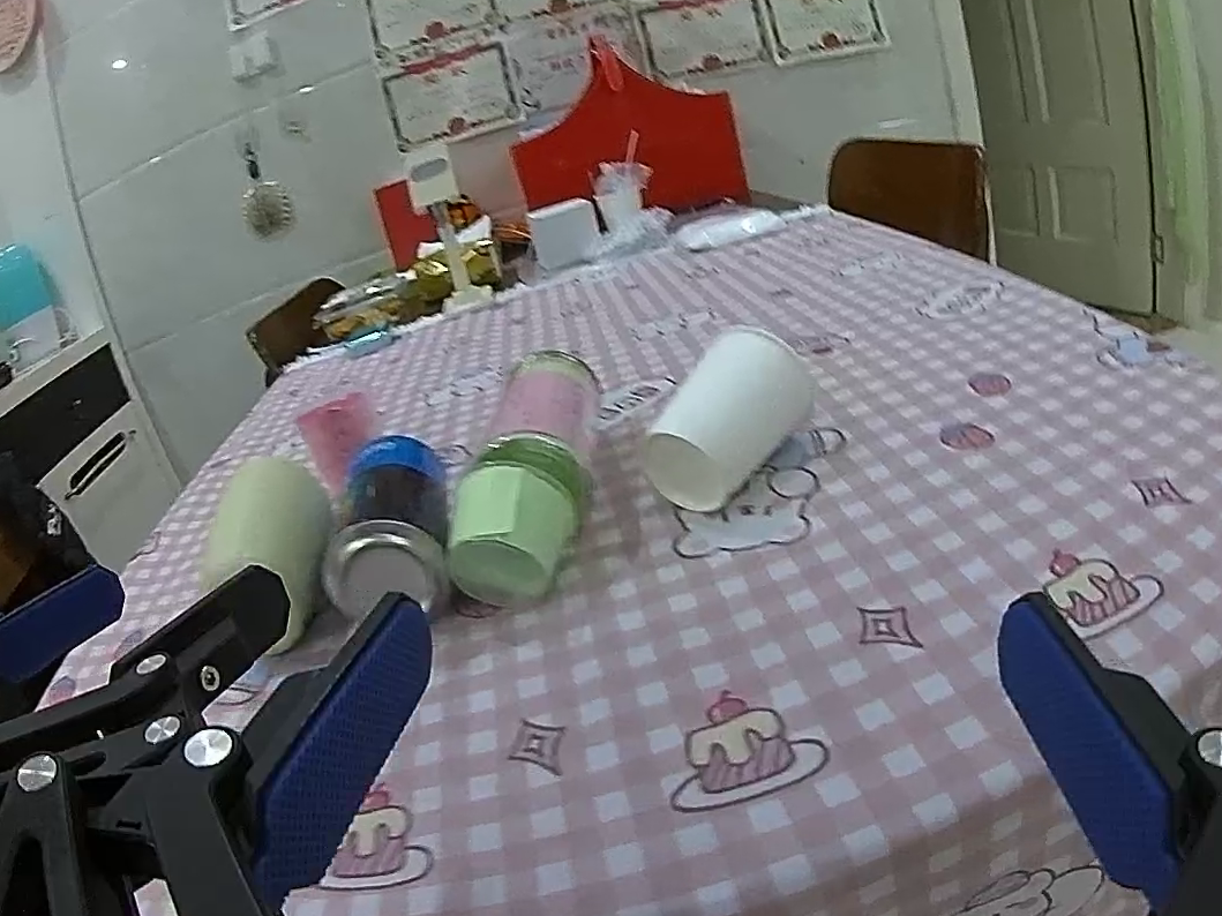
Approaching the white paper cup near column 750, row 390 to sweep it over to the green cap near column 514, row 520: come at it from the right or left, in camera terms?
right

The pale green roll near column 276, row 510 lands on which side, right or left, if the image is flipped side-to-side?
right

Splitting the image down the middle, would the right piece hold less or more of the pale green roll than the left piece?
less

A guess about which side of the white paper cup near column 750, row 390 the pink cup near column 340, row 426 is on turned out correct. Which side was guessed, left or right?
left

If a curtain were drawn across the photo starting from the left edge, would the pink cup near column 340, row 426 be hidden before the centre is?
yes

